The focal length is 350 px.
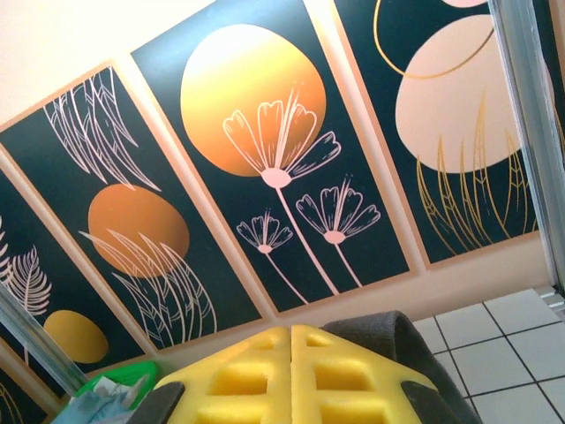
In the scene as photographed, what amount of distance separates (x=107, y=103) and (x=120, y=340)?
594 millimetres

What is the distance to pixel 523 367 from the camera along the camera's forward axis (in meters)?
0.564

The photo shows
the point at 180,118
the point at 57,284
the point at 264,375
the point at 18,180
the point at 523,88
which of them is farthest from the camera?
the point at 57,284

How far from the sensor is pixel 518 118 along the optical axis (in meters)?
0.579

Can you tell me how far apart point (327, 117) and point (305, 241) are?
25.2 centimetres

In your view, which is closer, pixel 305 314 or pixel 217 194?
pixel 217 194

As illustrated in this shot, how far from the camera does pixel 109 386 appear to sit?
0.906 m

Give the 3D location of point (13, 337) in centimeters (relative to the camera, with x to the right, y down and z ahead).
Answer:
(-67.0, 30.5, 86.2)

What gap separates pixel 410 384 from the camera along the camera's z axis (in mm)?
61

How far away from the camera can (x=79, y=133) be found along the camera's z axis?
679mm

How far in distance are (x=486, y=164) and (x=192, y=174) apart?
0.549m

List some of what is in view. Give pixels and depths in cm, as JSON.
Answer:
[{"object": "light blue t-shirt", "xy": [95, 395], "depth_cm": 87.4}, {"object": "green basket", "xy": [132, 369], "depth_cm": 91.1}]

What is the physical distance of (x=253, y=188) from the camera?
2.258 feet

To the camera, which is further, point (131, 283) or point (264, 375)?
point (131, 283)

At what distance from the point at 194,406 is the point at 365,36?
61.6 cm

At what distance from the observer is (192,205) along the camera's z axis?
2.353 feet

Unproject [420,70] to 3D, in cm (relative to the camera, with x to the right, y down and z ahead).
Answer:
(22.9, -24.0, 57.2)

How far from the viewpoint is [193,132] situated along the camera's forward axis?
0.654m
